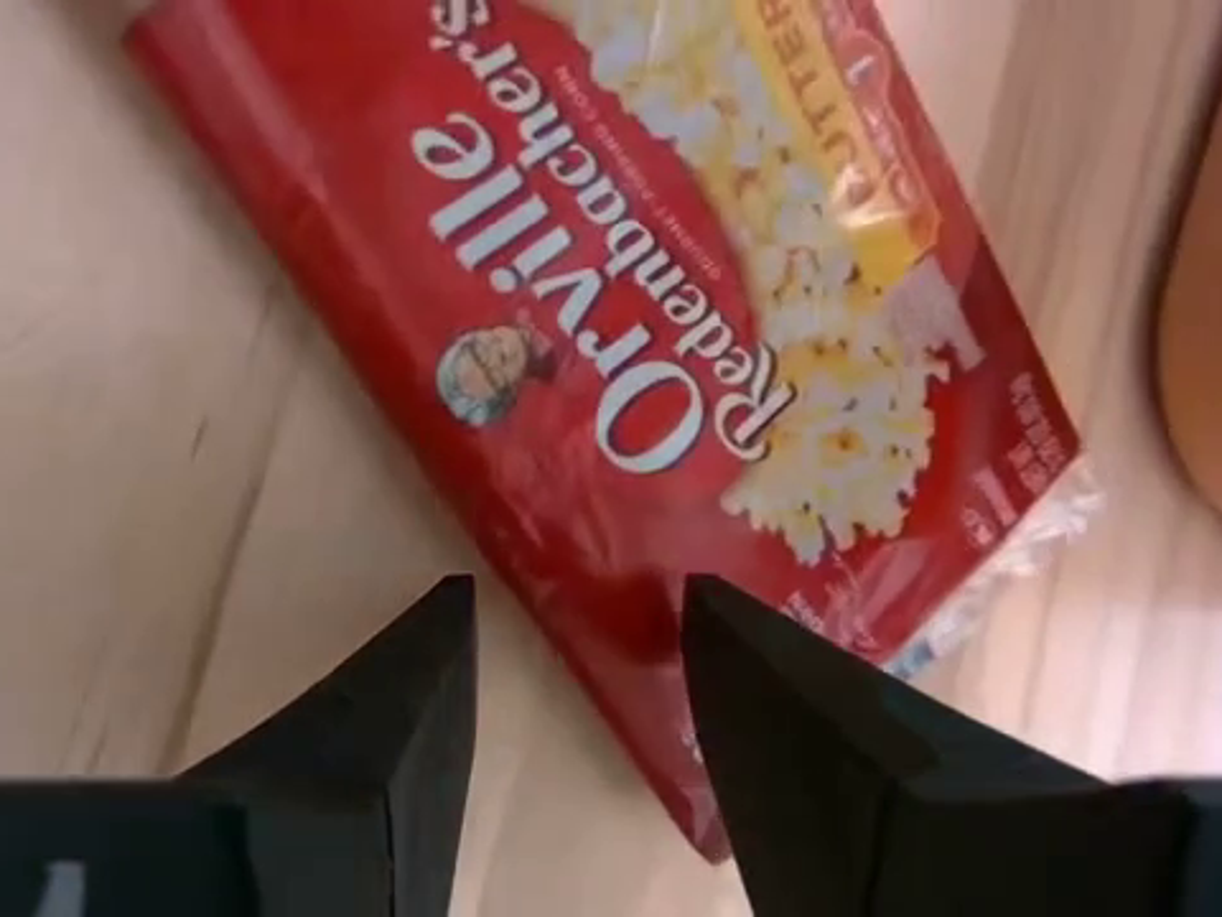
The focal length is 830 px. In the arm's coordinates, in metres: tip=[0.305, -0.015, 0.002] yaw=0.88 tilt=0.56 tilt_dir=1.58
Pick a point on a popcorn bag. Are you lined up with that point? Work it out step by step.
Popcorn bag: pixel (604, 202)
Spot straight below the gripper: (592, 605)
Offset right in the picture ≈ 0.000 m
Offset up in the picture ≈ 0.052 m
Picture right, in the arm's axes = (cos(yaw), sin(yaw)) = (cos(0.88), sin(0.88)) = (0.637, 0.771)
Picture up, in the arm's axes = (-sin(yaw), cos(yaw)) = (-0.771, 0.637)
Move = offset right · picture right + offset up · picture up = 0.000 · (0.637, 0.771) + 0.052 · (-0.771, 0.637) = (-0.040, 0.033) m
Goal = tip + move = (0.305, -0.015) + (-0.040, 0.033) = (0.265, 0.018) m
Length of the move = √((-0.040)² + 0.033²) = 0.052 m
Lined up (within 0.02 m)? 0.052 ≥ 0.02, so no
